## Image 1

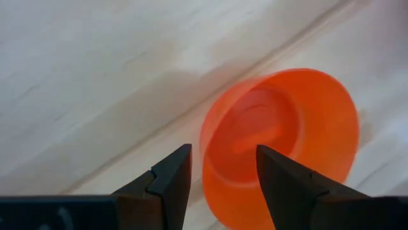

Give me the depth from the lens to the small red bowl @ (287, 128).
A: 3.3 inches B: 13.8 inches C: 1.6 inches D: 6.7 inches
D
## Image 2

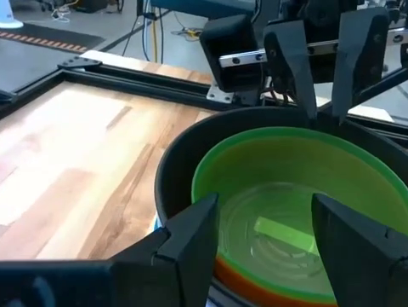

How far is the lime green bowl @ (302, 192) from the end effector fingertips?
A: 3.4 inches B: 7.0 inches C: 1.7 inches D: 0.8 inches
A
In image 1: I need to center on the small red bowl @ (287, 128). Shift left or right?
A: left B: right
B
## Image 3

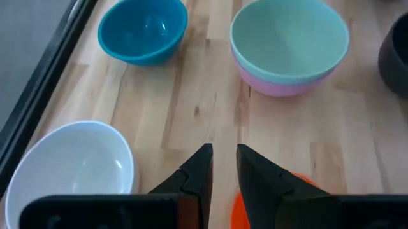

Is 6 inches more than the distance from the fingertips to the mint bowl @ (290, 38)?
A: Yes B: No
B
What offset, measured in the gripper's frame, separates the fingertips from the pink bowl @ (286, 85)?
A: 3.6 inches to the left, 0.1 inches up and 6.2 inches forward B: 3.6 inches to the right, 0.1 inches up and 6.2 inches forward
B
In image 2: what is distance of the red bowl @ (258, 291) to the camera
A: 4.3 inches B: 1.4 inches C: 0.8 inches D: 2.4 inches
A
